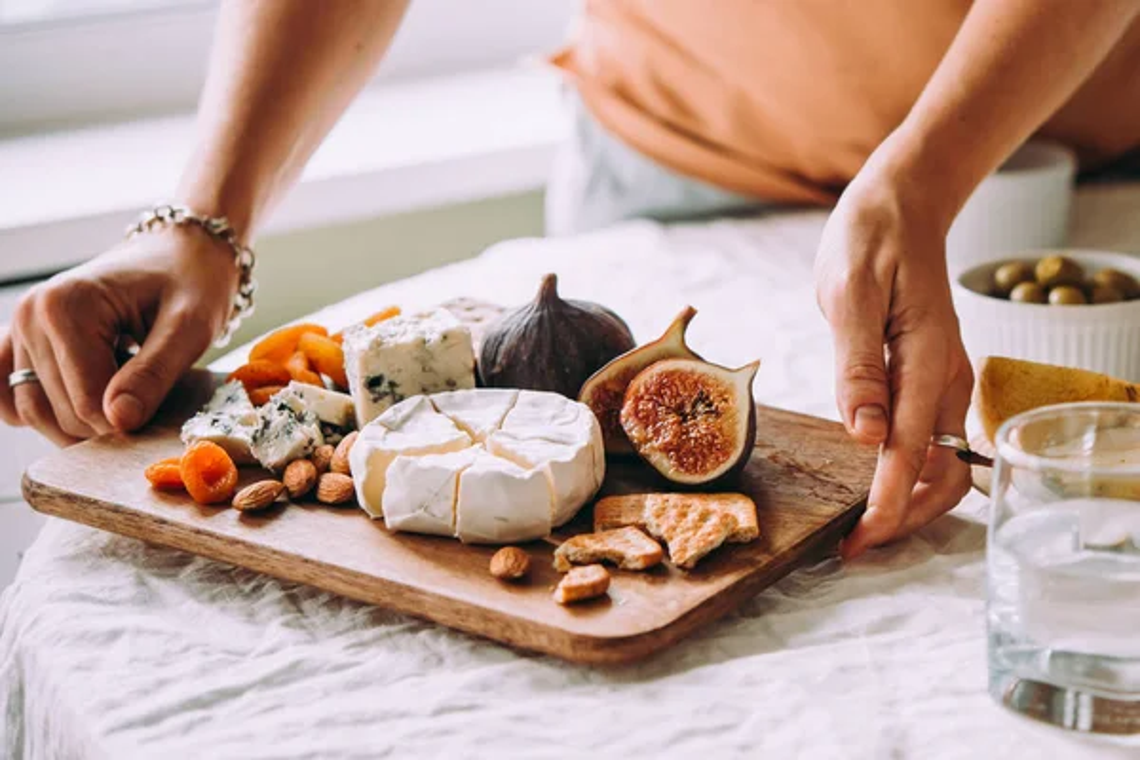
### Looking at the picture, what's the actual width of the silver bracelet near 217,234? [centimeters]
It measures about 5.9 centimeters.

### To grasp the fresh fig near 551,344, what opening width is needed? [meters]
0.057 meters or so.

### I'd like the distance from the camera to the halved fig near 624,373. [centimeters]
The halved fig near 624,373 sits about 75.0 centimeters away.

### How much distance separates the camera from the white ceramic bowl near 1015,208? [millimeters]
Depth: 958 millimeters.

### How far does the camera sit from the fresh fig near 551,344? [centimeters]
I'd estimate 76.2 centimeters.

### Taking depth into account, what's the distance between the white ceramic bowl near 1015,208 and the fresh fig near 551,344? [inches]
11.8 inches

